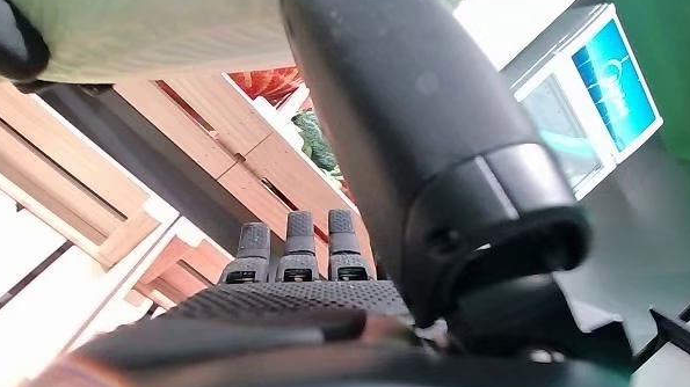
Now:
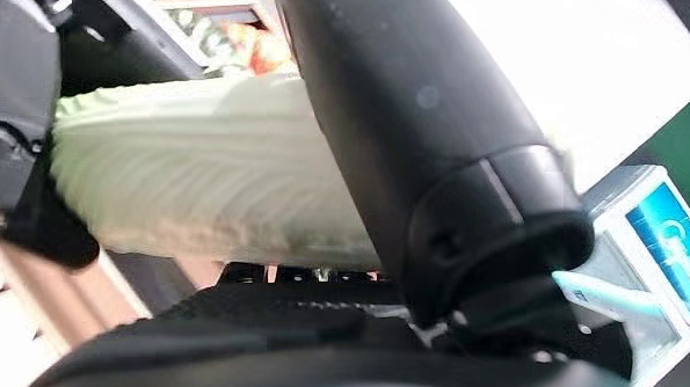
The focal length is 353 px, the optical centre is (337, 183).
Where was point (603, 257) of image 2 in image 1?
[547, 101]
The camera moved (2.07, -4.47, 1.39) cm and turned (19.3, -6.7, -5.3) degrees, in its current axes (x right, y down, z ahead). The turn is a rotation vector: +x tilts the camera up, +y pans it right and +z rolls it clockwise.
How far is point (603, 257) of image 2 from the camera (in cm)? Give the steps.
Same point in image 1: (547, 101)
Lens distortion: small
With the camera's turn undone = (547, 101) rotated by (-19.3, 6.7, 5.3) degrees = (606, 243)
Shift in y = 243 - 257 = -14 px
Pixels from centre = 243 - 183 = 60 px
Depth = (focal length × move down - pixels from centre × move ahead) / shift = (353 × (-4.47) - 60 × 1.39) / (-14) = (-1577.91 - 83.4) / (-14) = -1661.31 / (-14) = 118.7 cm
